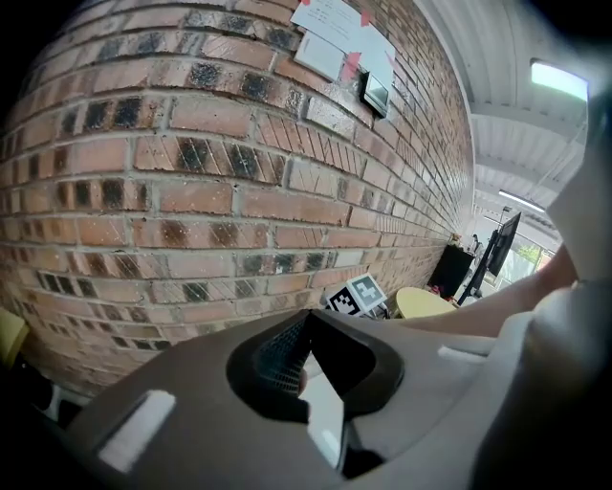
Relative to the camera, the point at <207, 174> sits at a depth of 173 millimetres.
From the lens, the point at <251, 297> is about 303 millimetres away.
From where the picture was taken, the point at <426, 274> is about 1308 millimetres away.
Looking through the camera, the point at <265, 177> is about 217 millimetres away.
